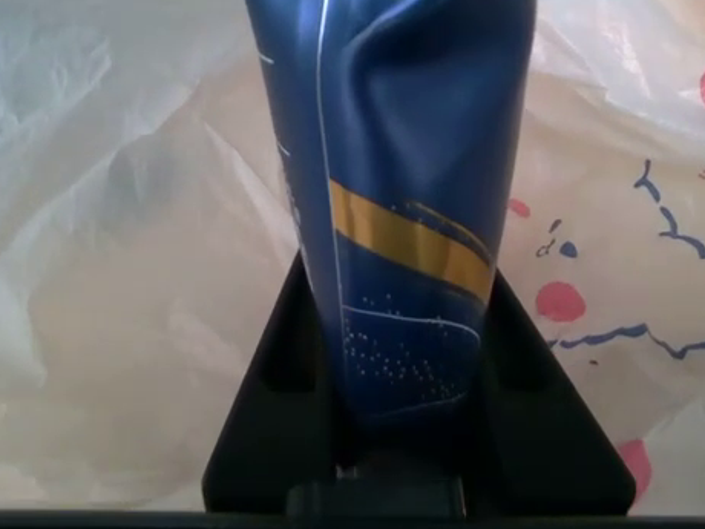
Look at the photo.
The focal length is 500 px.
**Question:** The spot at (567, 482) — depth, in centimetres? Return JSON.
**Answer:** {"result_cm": 6.6}

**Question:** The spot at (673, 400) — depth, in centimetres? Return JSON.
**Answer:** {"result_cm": 14.2}

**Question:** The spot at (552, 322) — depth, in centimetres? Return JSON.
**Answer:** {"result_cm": 16.8}

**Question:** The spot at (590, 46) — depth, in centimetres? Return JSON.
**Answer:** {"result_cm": 15.6}

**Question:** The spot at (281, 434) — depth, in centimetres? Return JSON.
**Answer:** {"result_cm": 7.1}

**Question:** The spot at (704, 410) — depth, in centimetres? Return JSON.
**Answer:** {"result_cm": 13.9}

